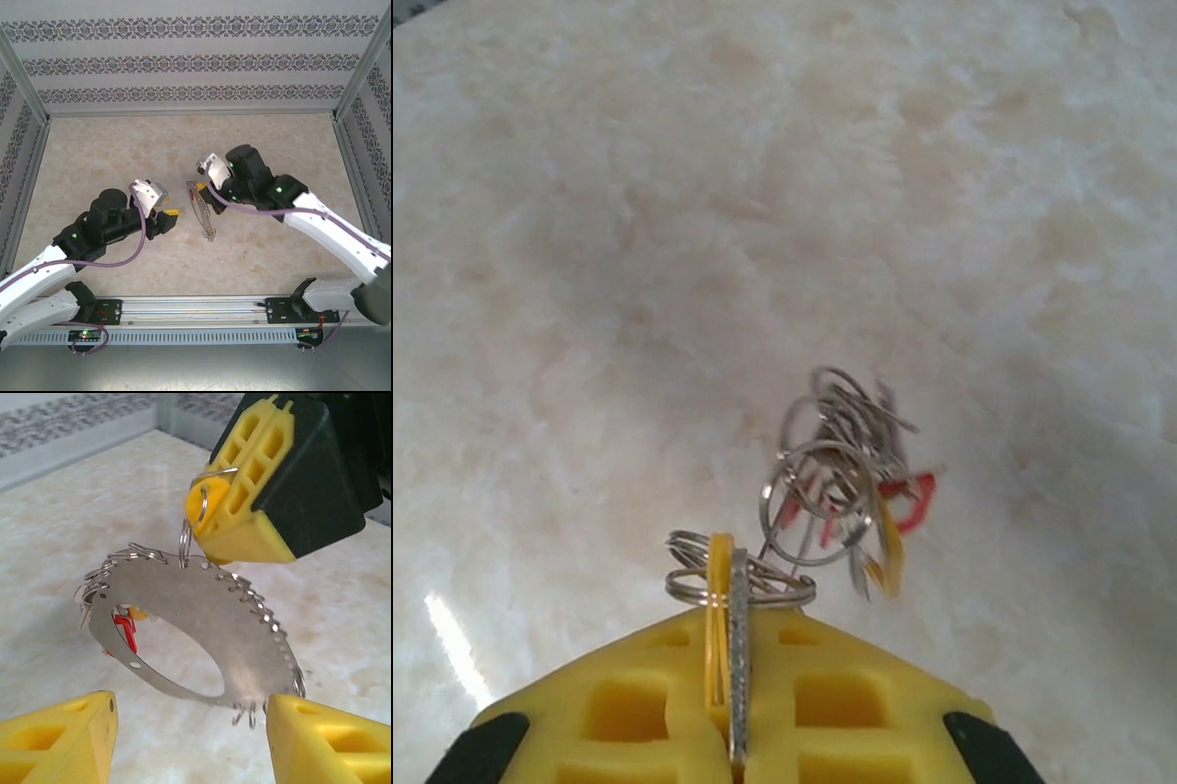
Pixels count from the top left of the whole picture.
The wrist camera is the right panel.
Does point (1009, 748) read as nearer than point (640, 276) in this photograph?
Yes

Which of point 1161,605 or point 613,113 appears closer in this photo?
point 1161,605

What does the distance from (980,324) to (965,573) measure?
0.461ft

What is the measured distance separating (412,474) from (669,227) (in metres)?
0.21

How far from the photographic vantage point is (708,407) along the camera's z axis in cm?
35.7

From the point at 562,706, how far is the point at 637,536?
274 mm

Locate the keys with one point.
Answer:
[899,503]

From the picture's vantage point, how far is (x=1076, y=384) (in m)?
0.36

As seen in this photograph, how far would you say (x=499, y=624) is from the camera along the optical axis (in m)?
0.31

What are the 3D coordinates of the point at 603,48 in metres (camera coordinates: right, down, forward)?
(-0.139, -0.263, 0.481)

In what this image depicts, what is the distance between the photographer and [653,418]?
35.5 cm

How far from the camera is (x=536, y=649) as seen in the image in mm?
306

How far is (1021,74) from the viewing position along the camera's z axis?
0.45m

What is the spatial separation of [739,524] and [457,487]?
159mm

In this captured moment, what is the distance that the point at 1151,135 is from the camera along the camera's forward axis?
16.77 inches

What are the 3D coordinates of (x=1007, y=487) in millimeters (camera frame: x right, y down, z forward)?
(113, 49, 335)

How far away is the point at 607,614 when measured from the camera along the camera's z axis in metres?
0.31

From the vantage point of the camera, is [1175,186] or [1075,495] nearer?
[1075,495]
